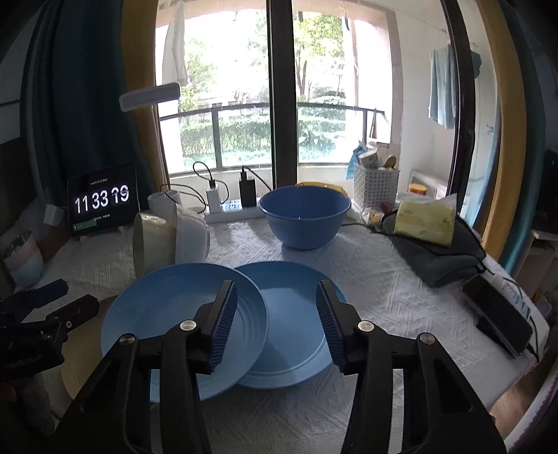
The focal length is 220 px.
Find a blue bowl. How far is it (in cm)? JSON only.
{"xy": [295, 221], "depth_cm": 31.7}
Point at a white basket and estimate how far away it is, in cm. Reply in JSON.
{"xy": [375, 185], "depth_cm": 46.8}
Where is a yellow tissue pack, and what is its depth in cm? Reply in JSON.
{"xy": [431, 222], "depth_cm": 31.1}
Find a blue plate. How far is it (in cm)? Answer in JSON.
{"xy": [167, 297], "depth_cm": 24.4}
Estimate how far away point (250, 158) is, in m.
1.999
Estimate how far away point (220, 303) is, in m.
0.093
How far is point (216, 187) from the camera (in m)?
0.495
